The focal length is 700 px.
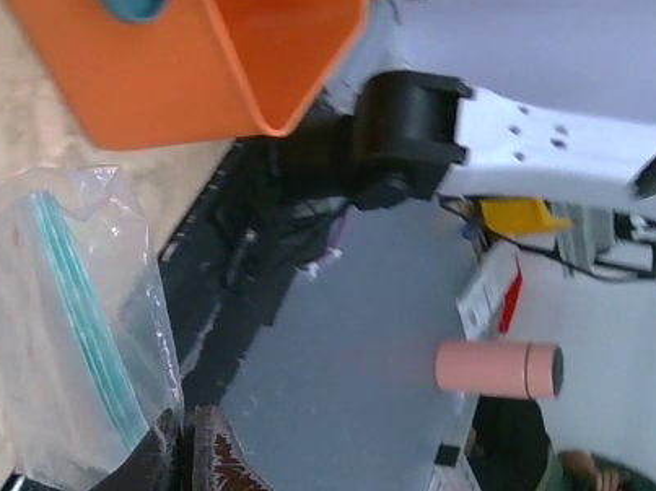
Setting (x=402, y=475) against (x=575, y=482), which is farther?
(x=575, y=482)

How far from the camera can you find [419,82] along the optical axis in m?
0.492

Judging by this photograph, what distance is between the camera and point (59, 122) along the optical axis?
1.275 feet

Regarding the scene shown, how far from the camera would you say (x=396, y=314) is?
2.531 ft

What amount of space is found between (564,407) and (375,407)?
233.4 cm

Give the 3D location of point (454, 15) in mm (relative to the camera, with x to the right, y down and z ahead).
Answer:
(127, -236, 766)

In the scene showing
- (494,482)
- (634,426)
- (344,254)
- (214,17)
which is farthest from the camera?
(634,426)

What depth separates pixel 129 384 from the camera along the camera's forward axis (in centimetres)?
13.5

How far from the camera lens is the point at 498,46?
2.548 feet

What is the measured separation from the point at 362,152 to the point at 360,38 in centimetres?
26.3

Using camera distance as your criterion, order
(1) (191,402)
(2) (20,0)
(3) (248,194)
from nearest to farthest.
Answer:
1. (2) (20,0)
2. (1) (191,402)
3. (3) (248,194)

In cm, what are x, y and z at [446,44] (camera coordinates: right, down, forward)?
(12.3, -21.4, 79.3)

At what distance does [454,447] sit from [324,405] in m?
0.327

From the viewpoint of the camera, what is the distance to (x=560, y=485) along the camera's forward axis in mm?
2265

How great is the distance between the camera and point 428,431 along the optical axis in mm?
846

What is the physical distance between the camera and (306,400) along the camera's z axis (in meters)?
0.602

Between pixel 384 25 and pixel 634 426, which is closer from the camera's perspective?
pixel 384 25

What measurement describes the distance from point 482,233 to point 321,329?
1.438 feet

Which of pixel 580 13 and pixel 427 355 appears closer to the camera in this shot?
pixel 580 13

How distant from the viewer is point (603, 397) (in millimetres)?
2811

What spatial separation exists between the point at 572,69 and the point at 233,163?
415mm

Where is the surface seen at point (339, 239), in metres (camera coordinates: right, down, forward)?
(0.008, -0.004, 0.655)

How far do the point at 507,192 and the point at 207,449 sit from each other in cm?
42.3
